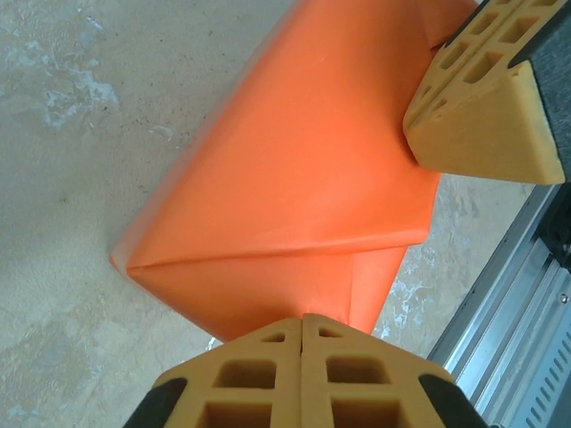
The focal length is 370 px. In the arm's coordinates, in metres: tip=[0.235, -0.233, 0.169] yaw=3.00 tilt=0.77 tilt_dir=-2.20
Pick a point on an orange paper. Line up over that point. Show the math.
Orange paper: at (294, 207)
Where the gripper would land: (197, 297)
Gap right in the image ≈ -0.003 m
Gap up in the image ≈ 0.032 m
Image right, in the arm's axes = (cos(yaw), sin(yaw)) = (cos(3.00), sin(3.00)) = (-0.990, 0.141)
Image up, in the arm's axes = (-sin(yaw), cos(yaw)) = (-0.141, -0.990)
Move = gap right × image right + gap up × image up = -0.003 × (-0.990, 0.141) + 0.032 × (-0.141, -0.990) = (-0.002, -0.032) m
Goal = tip + move = (0.235, -0.233) + (-0.002, -0.032) = (0.233, -0.265) m
Distance to move = √((-0.002)² + (-0.032)²) = 0.032 m
Lined up to begin with (within 0.02 m)? 0.032 ≥ 0.02, so no
